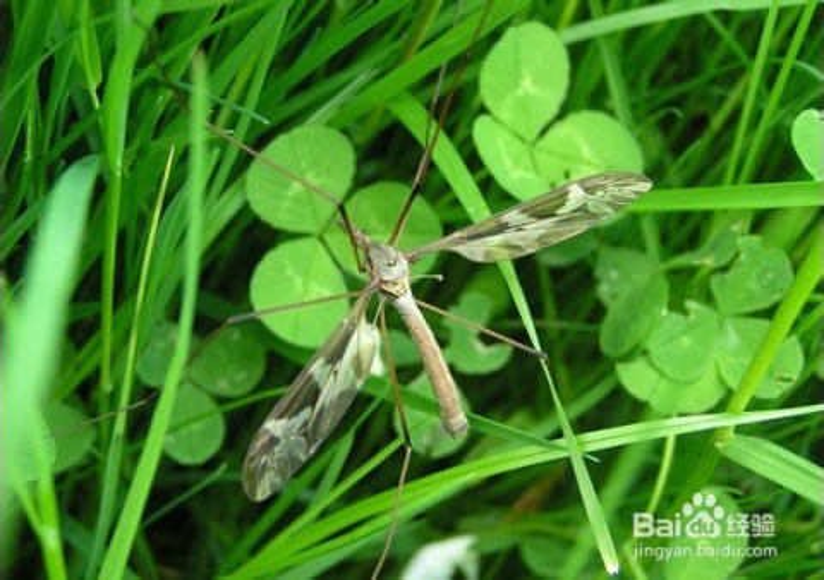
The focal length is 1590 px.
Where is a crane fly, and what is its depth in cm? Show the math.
Location: (393, 287)
Opposite edges: (242, 476), (634, 174)
Size in the image = sqrt((634 - 242)^2 + (476 - 174)^2) = 495 px
Actual size: about 5.1 cm
Distance from the camera = focal length * actual size / size in the image = 1590 * 5.1 / 495 = 16.4 cm
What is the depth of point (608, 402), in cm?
18.3
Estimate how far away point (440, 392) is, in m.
0.163
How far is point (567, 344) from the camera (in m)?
0.187
